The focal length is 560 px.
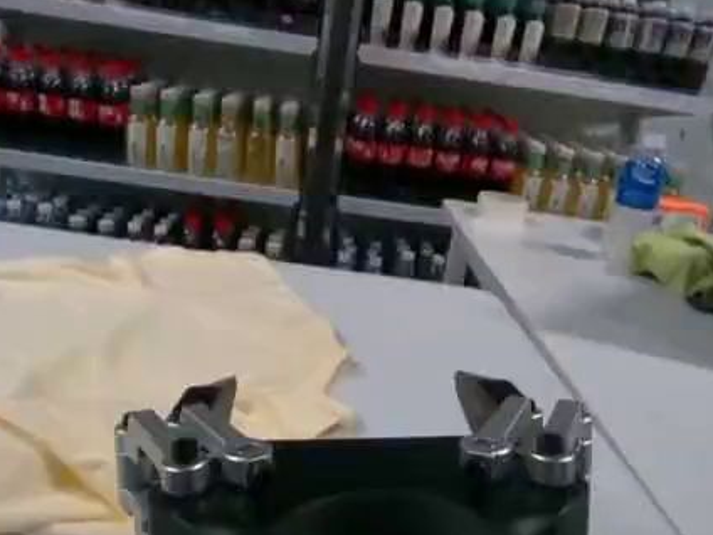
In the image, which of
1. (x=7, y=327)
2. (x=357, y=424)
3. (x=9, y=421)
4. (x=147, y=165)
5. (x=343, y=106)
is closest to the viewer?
(x=9, y=421)

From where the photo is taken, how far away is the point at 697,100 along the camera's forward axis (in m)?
1.399

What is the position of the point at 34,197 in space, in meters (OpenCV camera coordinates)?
(-0.850, -0.184, 1.431)

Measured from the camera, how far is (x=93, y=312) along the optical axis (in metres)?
0.457

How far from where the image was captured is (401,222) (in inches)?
63.71

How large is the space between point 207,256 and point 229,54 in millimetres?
1151

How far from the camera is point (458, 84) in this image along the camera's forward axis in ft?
5.219

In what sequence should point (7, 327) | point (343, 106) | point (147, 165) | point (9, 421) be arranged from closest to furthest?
point (9, 421)
point (7, 327)
point (343, 106)
point (147, 165)

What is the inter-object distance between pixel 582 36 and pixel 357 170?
0.631 m

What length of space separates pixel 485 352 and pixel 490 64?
40.15 inches

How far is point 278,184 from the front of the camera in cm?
138.7

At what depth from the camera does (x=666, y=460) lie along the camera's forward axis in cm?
39.0

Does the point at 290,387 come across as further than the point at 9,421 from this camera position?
Yes

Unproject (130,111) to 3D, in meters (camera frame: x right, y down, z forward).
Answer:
(-0.551, -0.378, 1.333)

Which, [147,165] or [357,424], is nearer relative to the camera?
[357,424]

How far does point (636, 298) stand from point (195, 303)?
58.0 cm

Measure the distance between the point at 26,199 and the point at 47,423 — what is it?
1339mm

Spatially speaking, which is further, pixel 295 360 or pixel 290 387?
pixel 295 360

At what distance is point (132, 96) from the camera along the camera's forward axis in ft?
4.350

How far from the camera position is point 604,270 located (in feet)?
2.857

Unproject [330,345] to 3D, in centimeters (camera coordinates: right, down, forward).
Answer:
(-2.2, 6.6, 46.9)

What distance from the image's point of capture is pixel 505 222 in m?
1.096

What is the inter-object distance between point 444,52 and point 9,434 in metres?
1.318
